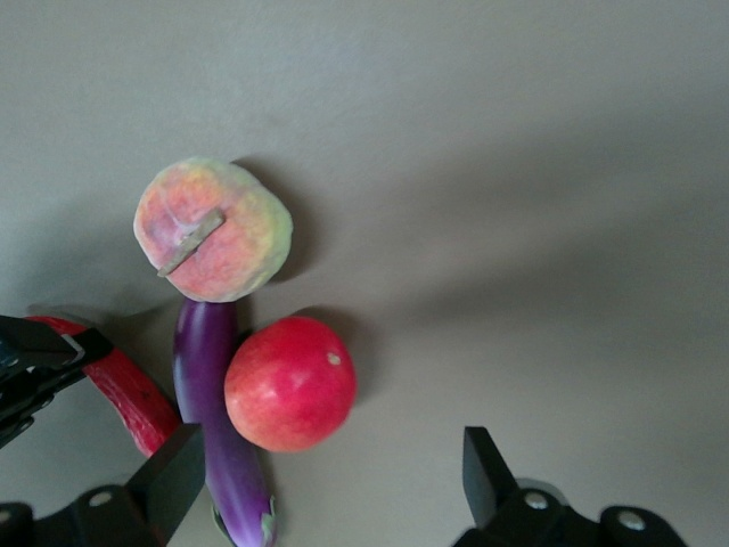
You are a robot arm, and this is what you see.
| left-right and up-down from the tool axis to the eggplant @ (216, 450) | left 3.5 inches, then down 2.8 inches |
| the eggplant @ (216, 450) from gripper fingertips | 6.5 inches |
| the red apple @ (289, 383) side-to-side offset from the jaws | left 1.2 inches |
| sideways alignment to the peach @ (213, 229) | left 2.5 inches |
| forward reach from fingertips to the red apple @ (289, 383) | 2.9 inches |
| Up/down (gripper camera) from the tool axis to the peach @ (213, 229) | up |
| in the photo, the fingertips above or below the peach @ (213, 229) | below |
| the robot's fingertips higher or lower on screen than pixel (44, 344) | lower |
